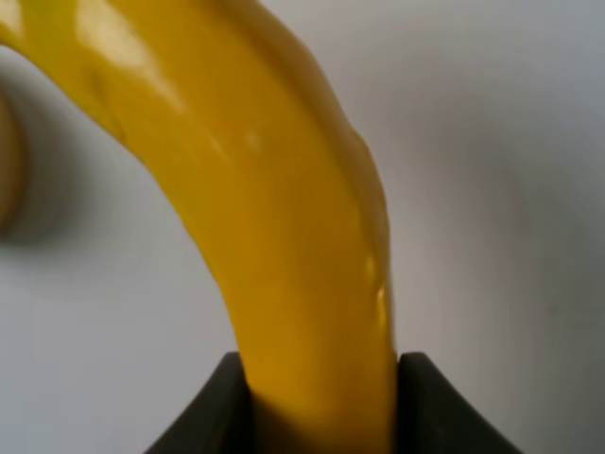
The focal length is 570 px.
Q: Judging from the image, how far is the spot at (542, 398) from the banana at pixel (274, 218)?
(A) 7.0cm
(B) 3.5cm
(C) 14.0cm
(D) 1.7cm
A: C
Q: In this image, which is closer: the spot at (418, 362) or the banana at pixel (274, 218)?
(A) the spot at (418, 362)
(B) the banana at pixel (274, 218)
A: B
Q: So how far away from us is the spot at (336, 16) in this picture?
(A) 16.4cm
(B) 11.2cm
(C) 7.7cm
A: A
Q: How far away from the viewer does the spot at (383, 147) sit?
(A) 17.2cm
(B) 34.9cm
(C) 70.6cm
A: A
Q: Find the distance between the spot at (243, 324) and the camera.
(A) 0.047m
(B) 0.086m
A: B
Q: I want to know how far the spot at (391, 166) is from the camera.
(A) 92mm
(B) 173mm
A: B
